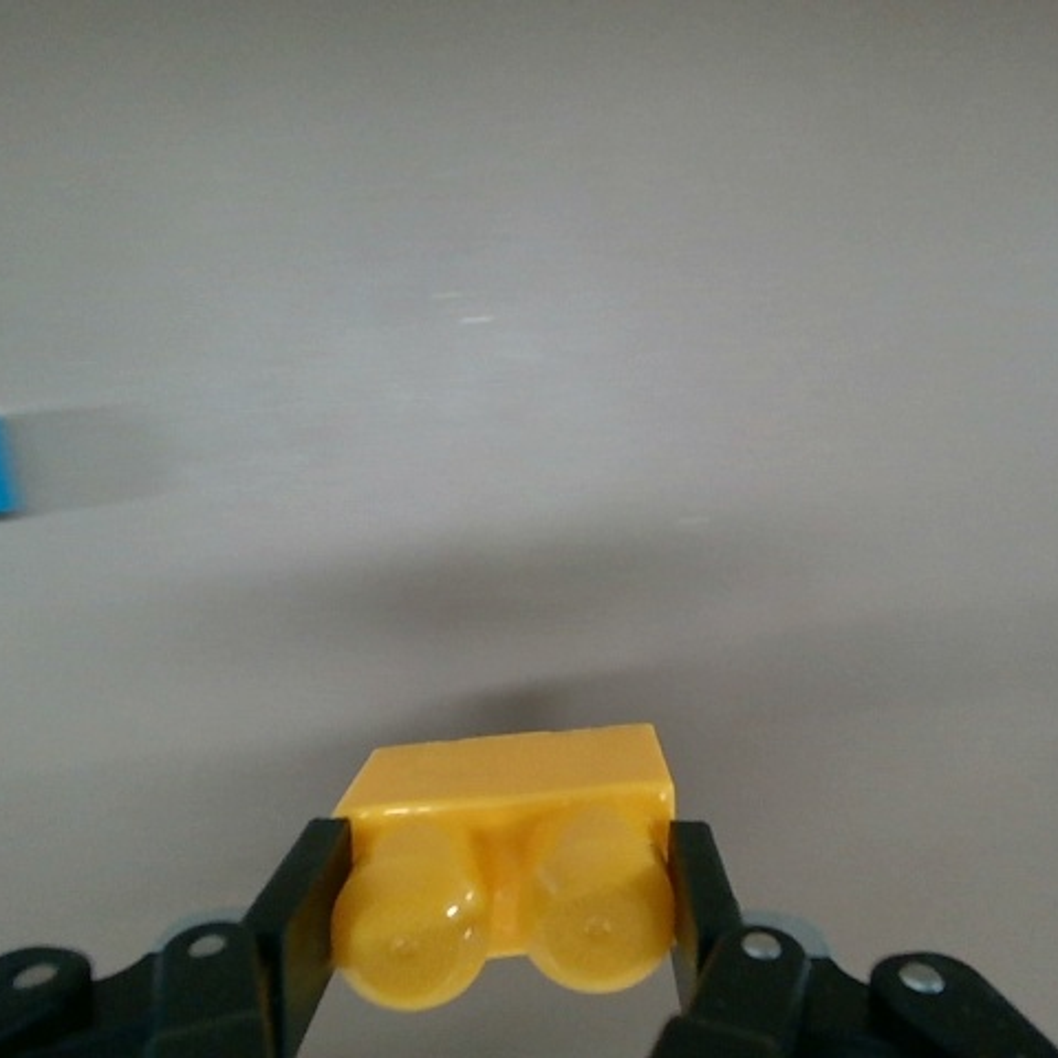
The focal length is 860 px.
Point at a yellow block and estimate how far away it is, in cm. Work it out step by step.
Pixel: (503, 843)
Endpoints: (346, 882), (664, 853)
Size in pixels = sqrt((664 - 346)^2 + (882 - 853)^2) = 319 px
Actual size: about 5.5 cm
Distance from the camera = focal length * actual size / size in pixels = 860 * 5.5 / 319 = 14.8 cm
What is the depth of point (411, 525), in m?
0.29
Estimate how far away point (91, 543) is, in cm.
27.9
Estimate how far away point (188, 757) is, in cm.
28.7
